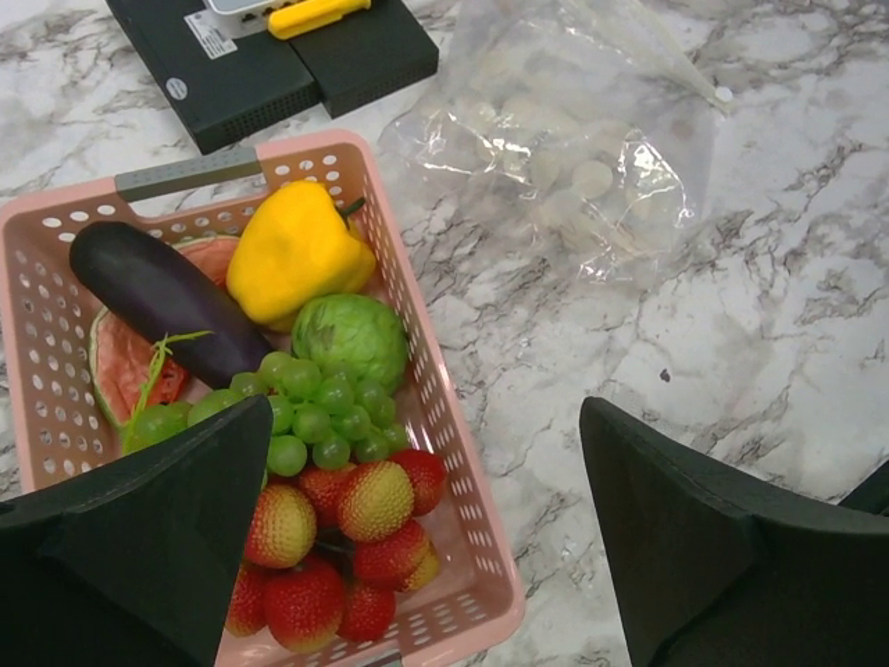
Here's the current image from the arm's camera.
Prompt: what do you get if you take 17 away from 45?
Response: 45 minus 17 is 28.

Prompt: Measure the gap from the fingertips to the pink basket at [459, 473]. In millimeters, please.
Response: approx 164 millimetres

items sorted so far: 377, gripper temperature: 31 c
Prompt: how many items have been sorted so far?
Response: 377 items have been sorted so far.

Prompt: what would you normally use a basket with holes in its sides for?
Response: holding and carrying things

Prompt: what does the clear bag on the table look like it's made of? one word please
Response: plastic

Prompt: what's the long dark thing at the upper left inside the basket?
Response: it looks like an eggplant.

